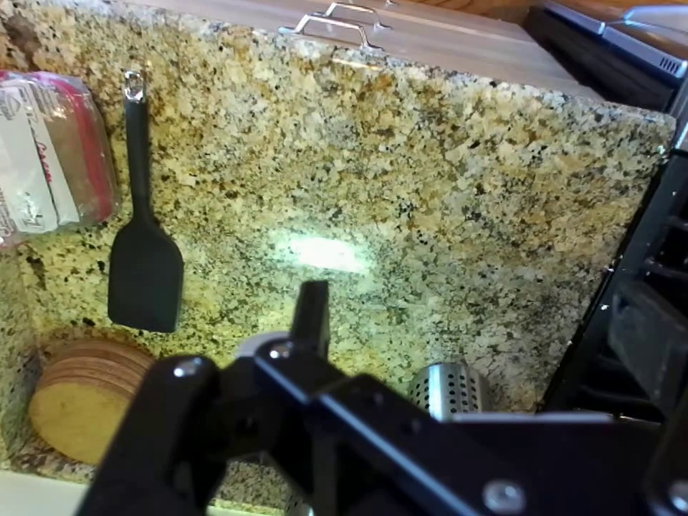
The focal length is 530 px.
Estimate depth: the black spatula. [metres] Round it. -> Approximately 0.69 m.
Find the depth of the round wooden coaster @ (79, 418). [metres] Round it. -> Roughly 0.75 m from the viewpoint.
